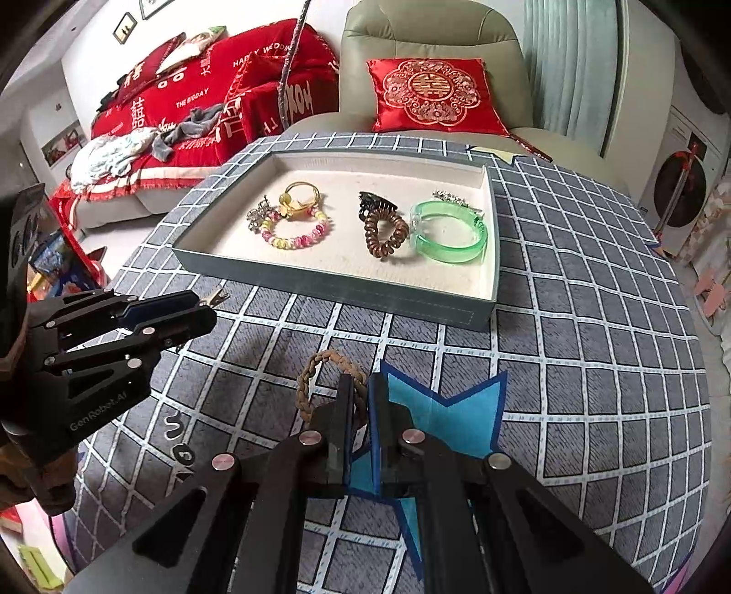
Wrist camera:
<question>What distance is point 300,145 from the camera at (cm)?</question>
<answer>Estimated at 43.8 centimeters.</answer>
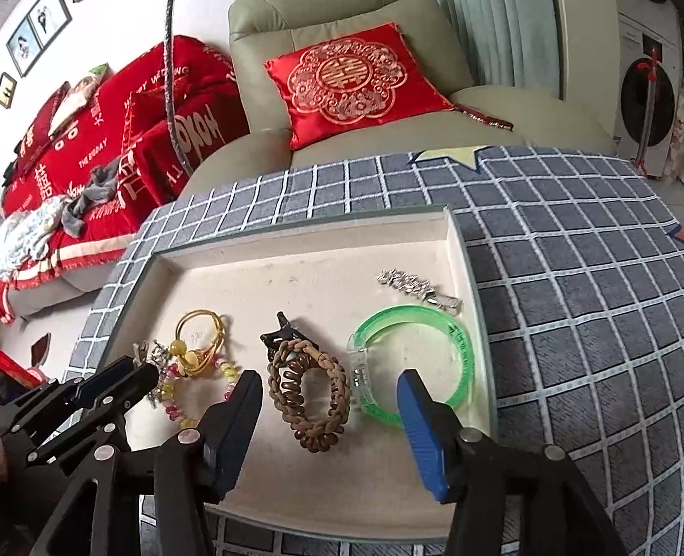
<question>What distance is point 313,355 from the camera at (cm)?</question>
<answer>Estimated at 17.2 centimeters.</answer>
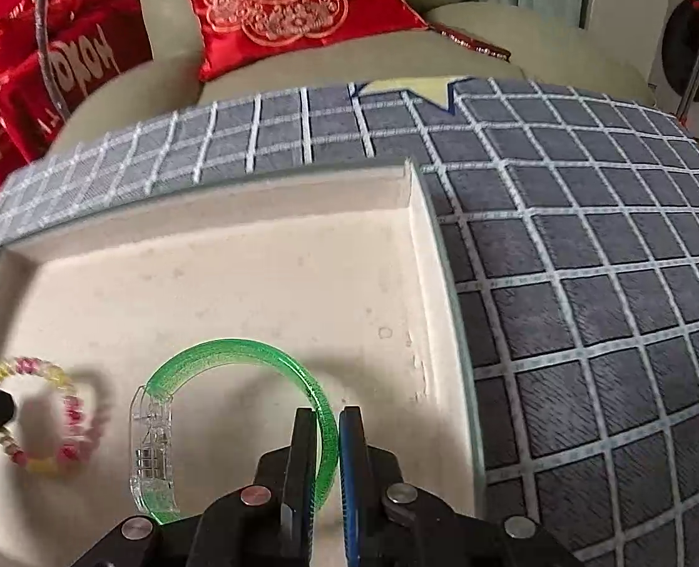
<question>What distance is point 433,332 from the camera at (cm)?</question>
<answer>Estimated at 15.8 centimeters.</answer>
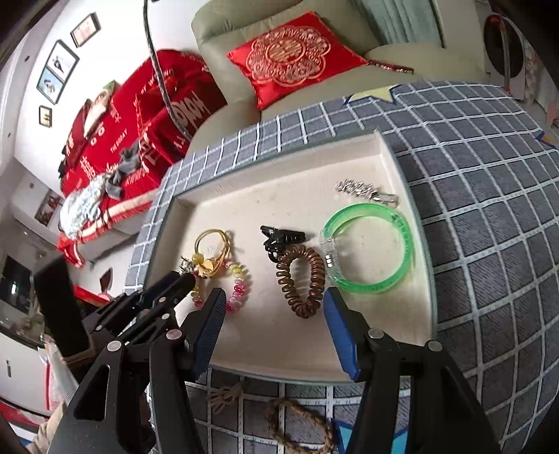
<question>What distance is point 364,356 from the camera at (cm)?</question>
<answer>Estimated at 6.7 centimeters.</answer>
